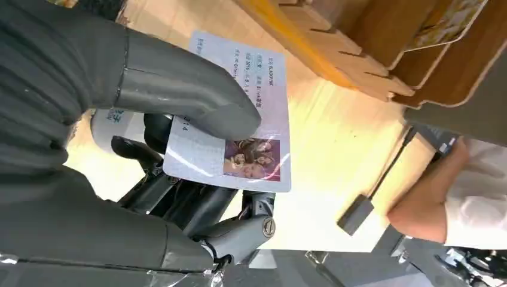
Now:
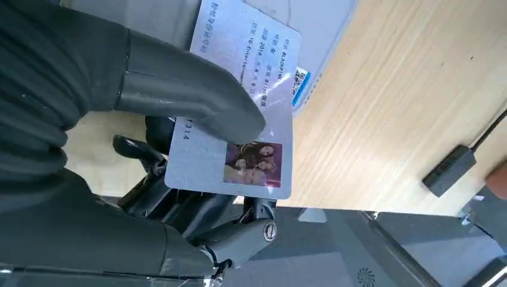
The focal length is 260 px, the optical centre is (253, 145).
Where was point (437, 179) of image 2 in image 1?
[347, 221]
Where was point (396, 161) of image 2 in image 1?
[313, 209]
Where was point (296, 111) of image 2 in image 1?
hidden
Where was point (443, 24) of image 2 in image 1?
[330, 117]
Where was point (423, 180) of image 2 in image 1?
[337, 223]
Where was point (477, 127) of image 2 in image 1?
[371, 181]
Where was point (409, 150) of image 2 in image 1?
[322, 200]
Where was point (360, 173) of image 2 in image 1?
[286, 219]
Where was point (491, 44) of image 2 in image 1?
[365, 127]
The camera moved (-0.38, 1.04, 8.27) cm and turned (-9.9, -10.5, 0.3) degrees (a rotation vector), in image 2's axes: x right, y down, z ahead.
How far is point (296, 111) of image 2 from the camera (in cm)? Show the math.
Match in image 1: hidden, so can't triangulate
Depth ~ 20.3 cm
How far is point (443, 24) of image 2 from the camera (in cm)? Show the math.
Match in image 1: (330, 117)
Lens distortion: small
Corrected for the turn = (330, 117) rotated by (9.9, 10.5, -0.3) degrees = (389, 65)
Disparity in x = 389 - 443 = -54 px
Pixels from centre = 389 - 253 = 136 px
Depth = (focal length * move right - pixels from centre * move ahead) / disparity = (260 * (-0.38) - 136 * 8.27) / (-54) = (-98.8 - 1124.72) / (-54) = -1223.52 / (-54) = 22.7 cm
